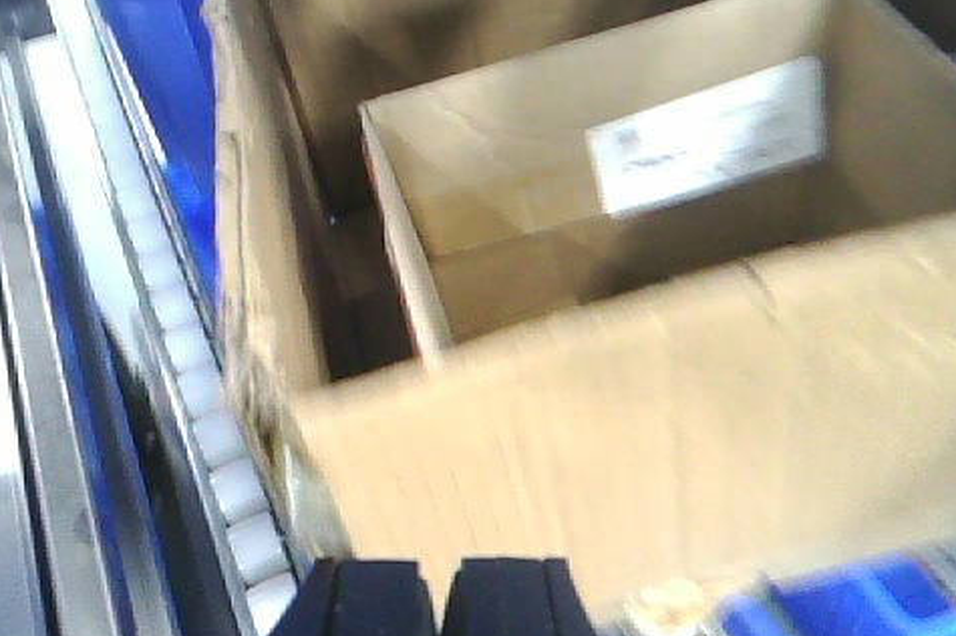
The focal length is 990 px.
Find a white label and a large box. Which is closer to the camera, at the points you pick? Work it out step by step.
White label: at (707, 139), depth ~ 42.9 cm
Large box: at (767, 409), depth ~ 27.2 cm
Depths: 27.2 < 42.9
Closer to the camera: large box
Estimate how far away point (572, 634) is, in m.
0.10
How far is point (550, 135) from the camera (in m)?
0.42
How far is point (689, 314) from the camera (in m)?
0.24
